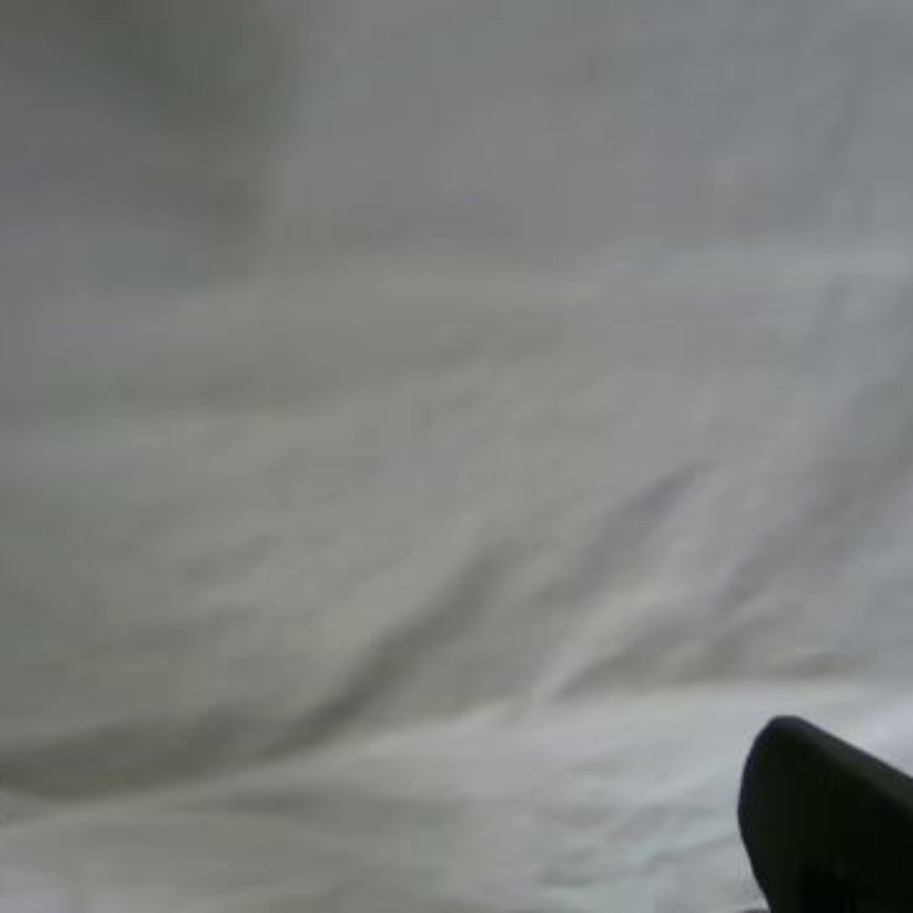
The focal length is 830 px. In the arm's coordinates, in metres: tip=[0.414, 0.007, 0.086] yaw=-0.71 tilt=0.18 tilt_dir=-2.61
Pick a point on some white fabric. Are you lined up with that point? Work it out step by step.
White fabric: at (384, 404)
Spot straight below the gripper: (392, 360)
Offset right in the image ≈ -0.001 m
Offset up in the image ≈ -0.011 m
Image right, in the arm's axes = (cos(yaw), sin(yaw)) = (cos(-0.71), sin(-0.71)) = (0.758, -0.652)
Image up, in the arm's axes = (-sin(yaw), cos(yaw)) = (0.652, 0.758)
Move = offset right * image right + offset up * image up = -0.001 * (0.758, -0.652) + (-0.011) * (0.652, 0.758) = (-0.008, -0.008) m
Goal = tip + move = (0.414, 0.007) + (-0.008, -0.008) = (0.406, -0.001) m
Length of the move = sqrt((-0.008)^2 + (-0.008)^2) = 0.011 m
Lined up (within 0.02 m)? 0.011 < 0.02, so yes
